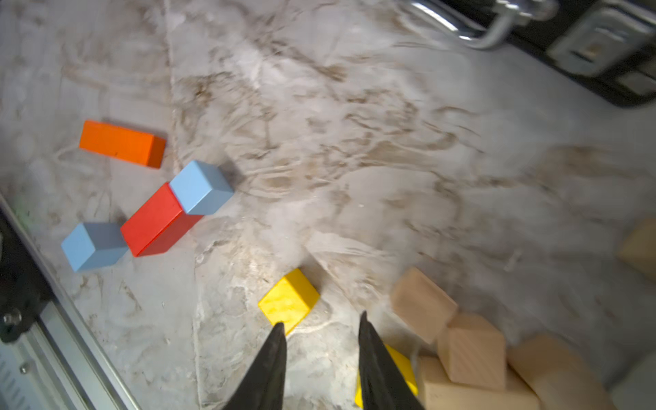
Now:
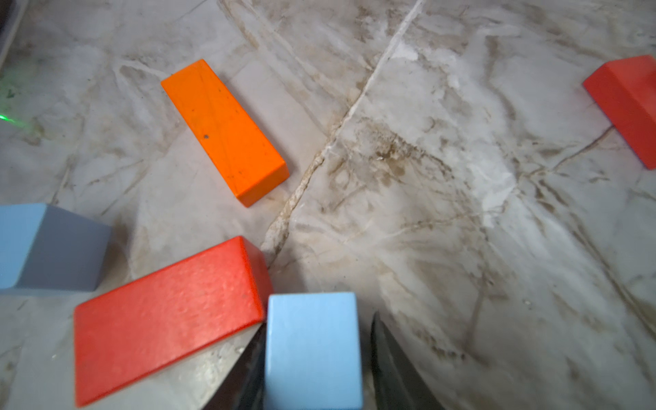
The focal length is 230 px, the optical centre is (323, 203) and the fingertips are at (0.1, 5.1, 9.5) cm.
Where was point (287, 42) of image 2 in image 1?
[118, 69]
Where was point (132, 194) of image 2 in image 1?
[113, 205]
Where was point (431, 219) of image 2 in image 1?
[233, 106]
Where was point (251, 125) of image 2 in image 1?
[130, 131]
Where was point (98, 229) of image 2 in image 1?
[112, 225]
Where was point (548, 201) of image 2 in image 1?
[278, 50]
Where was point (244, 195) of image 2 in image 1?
[151, 163]
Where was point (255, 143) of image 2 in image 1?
[137, 138]
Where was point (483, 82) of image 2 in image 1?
[224, 2]
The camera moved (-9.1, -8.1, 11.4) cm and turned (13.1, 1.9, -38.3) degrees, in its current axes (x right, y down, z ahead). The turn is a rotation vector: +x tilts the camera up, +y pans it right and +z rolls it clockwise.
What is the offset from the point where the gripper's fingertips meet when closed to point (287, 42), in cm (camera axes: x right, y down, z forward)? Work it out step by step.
In image 1: (118, 69)
Lens distortion: small, but non-square pixels can throw off triangulation
Estimated depth ≈ 16.4 cm
Right of the camera ≈ -2.6 cm
Down from the camera ≈ -10.7 cm
From the fingertips = (right, down, depth) - fingertips = (-2.6, -10.7, 16.4) - (0.1, 5.1, 9.5) = (-2.7, -15.8, 6.9) cm
Would the fingertips close on that exact spot? no
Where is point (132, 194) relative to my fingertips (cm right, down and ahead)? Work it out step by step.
In image 1: (113, 205)
Lens distortion: small
Corrected for the turn = (113, 205) rotated by (-13.1, -1.9, 38.3) degrees = (135, 122)
Disparity in y = 122 - 194 = -72 px
Pixels from centre = 122 - 203 = -81 px
Depth = (focal length · move down - pixels from centre · move ahead) / disparity = (230 · (-8.1) - (-81) · 11.4) / (-72) = (-1863 - (-923.4)) / (-72) = -939.6 / (-72) = 13.1 cm
Right of the camera = (x - centre x) · depth / focal length = (132 - 323) · 13.1 / 230 = -10.9 cm
Down from the camera = (y - centre y) · depth / focal length = (194 - 203) · 13.1 / 230 = -0.5 cm
From the fingertips = (right, down, depth) - fingertips = (-10.9, -0.5, 13.1) - (0.1, 5.1, 9.5) = (-11.0, -5.6, 3.6) cm
Would the fingertips close on that exact spot? no
